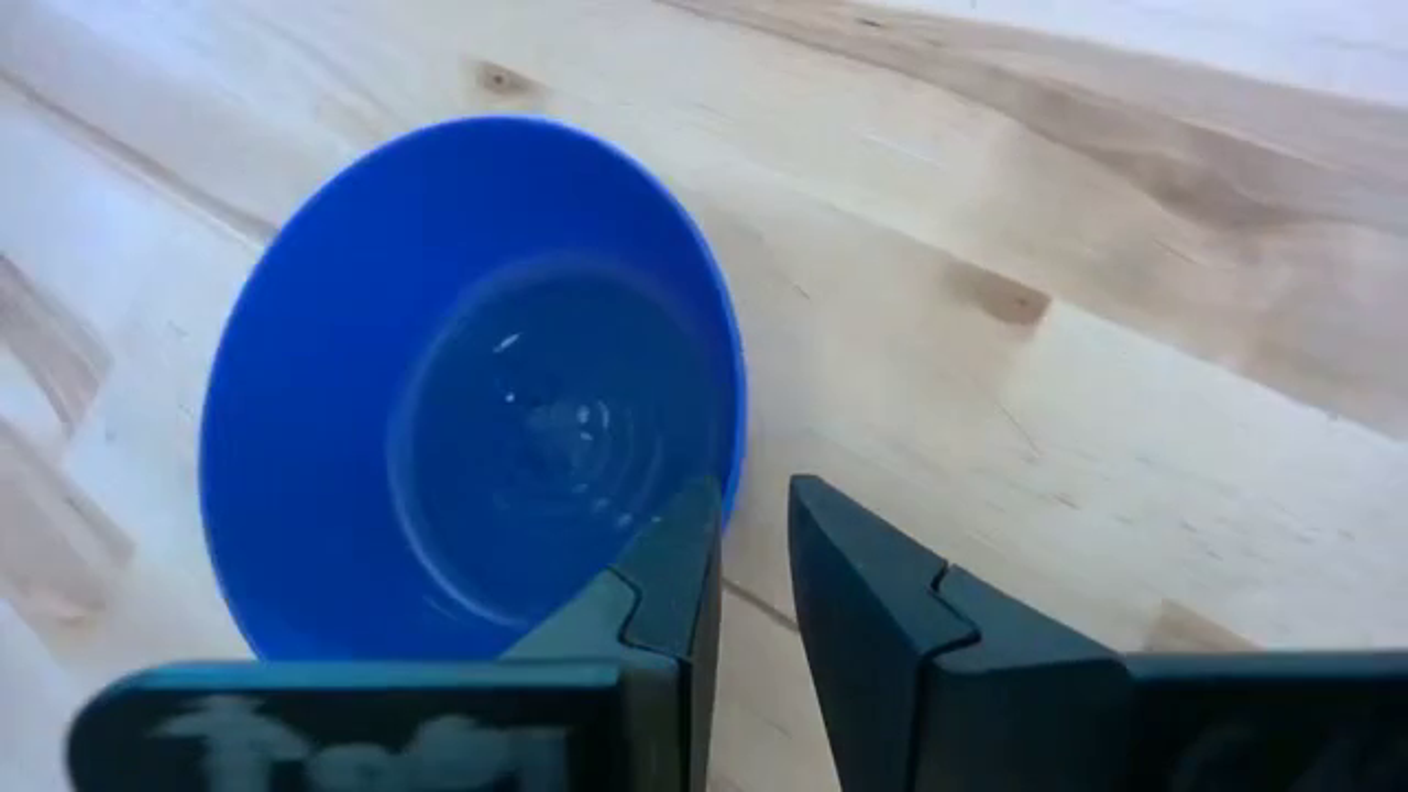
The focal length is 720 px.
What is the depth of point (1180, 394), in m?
0.136
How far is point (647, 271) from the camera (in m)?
0.159
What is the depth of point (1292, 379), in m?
0.131
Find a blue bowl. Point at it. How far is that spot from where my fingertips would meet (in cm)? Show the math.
Where the fingertips would meet: pixel (770, 515), depth ≈ 10.9 cm
Blue bowl: pixel (476, 394), depth ≈ 16.9 cm
Ahead = object depth − fingertip depth = 16.9 − 10.9 = 6.0 cm
Right of the fingertips ≈ -6.4 cm
Down from the fingertips ≈ -1.8 cm
Straight-line distance = √(ahead² + right² + down²) = √(6.0² + (-6.4)² + (-1.8)²) = 9.0 cm
